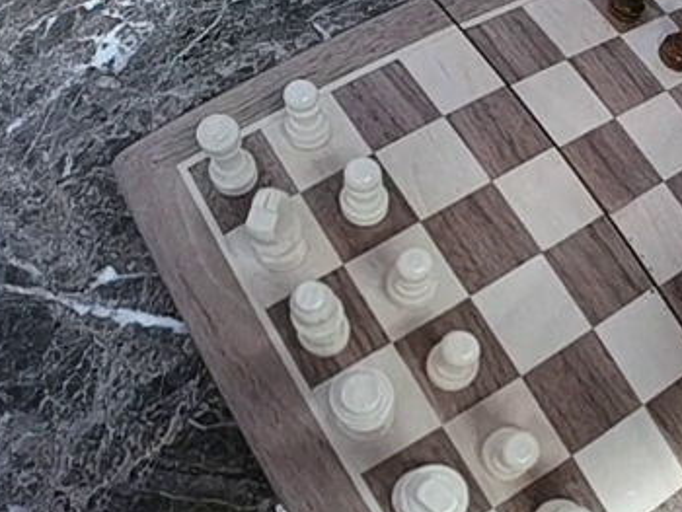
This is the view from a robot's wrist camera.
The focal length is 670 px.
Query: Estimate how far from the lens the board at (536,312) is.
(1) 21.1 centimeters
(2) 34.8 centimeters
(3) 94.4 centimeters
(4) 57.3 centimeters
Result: (1)
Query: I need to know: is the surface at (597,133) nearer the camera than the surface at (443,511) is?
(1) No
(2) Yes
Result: (1)
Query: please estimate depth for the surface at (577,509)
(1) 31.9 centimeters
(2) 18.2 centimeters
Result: (2)
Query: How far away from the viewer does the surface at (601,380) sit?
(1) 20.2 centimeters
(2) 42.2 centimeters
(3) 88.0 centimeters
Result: (1)
